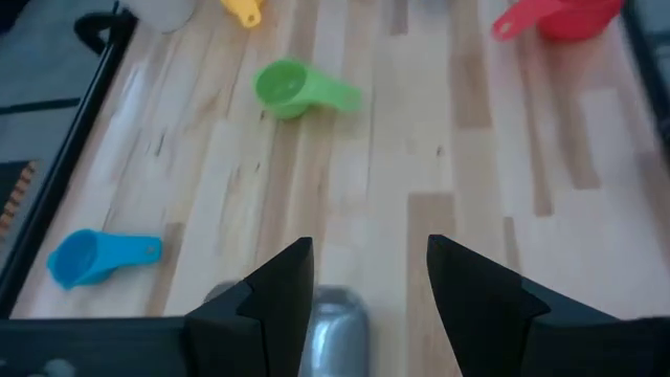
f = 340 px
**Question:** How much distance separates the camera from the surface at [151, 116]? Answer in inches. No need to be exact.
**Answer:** 20 inches.

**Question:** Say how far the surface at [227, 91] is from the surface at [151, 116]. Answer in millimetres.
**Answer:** 128 millimetres.

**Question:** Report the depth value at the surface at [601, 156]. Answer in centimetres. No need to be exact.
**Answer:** 32 centimetres.

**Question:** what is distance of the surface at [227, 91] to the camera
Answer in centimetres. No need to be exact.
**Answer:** 49 centimetres.

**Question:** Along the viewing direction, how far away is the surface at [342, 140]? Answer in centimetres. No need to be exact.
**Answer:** 40 centimetres.

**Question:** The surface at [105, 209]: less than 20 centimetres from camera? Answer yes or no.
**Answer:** No.

